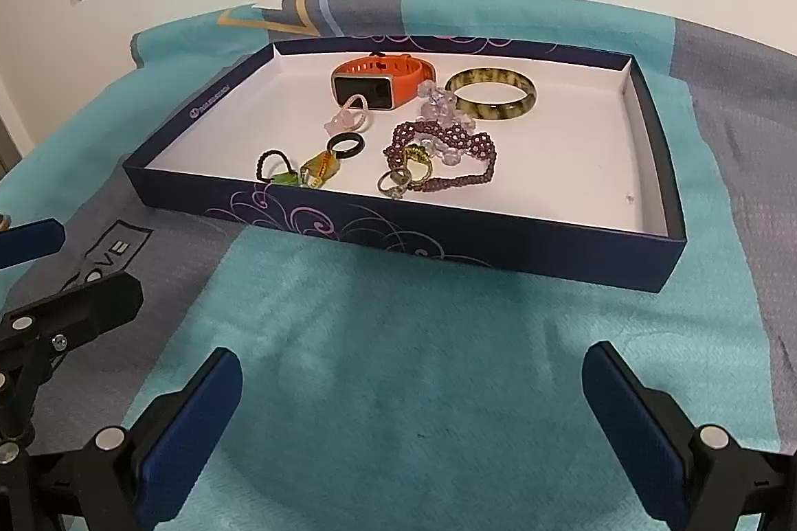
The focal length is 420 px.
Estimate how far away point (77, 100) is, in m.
0.675
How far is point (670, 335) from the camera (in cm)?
13.8
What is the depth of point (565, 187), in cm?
20.3
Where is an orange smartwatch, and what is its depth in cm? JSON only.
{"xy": [386, 79], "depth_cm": 25.4}
